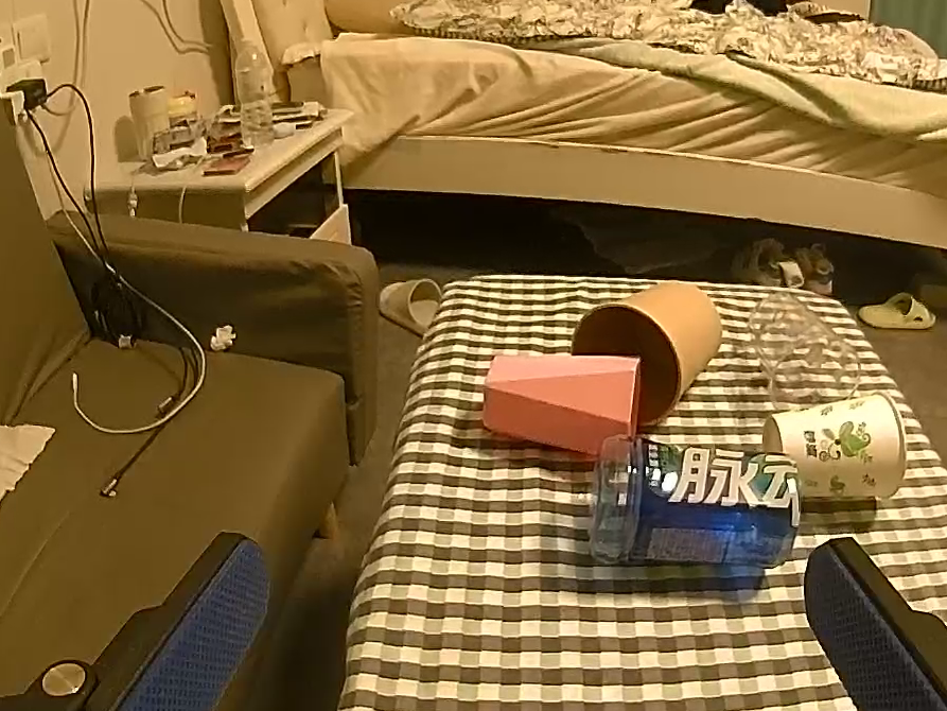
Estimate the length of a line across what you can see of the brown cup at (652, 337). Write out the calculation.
Actual span ≈ 7.2 cm
Edges: (619, 300), (691, 381)
Span in pixels = √((691 − 619)² + (381 − 300)²) = 108 px
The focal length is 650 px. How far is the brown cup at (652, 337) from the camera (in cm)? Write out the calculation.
Depth = focal length × actual span / span in pixels = 650 × 7.2 / 108 = 43.3 cm
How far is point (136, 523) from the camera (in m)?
0.600
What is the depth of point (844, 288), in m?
1.685
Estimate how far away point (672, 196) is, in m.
1.469
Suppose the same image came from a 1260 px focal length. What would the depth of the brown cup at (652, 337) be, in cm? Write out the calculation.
Depth = focal length × actual span / span in pixels = 1260 × 7.2 / 108 = 84.0 cm
